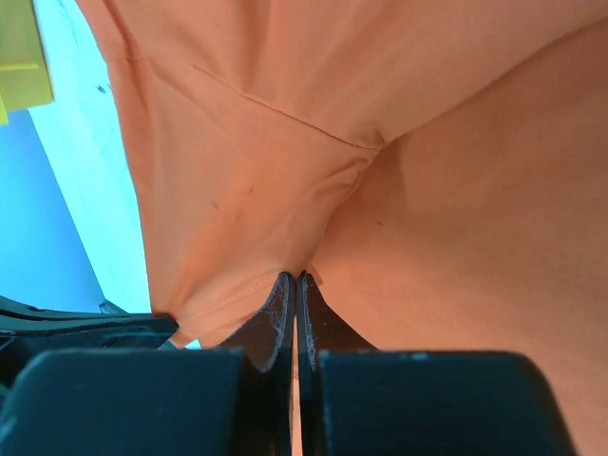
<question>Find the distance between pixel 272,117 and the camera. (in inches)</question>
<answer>About 6.9 in</answer>
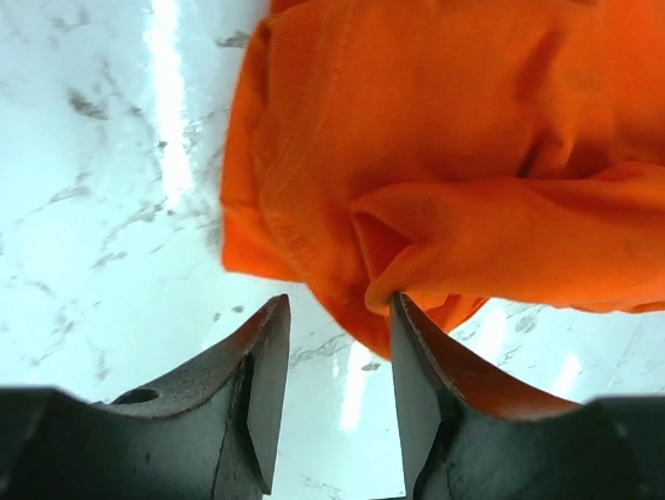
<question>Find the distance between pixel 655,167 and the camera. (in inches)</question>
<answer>About 6.9 in</answer>
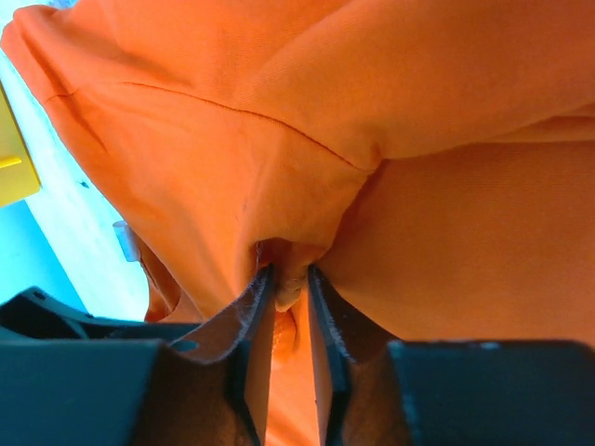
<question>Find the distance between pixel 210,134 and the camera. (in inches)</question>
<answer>About 5.6 in</answer>
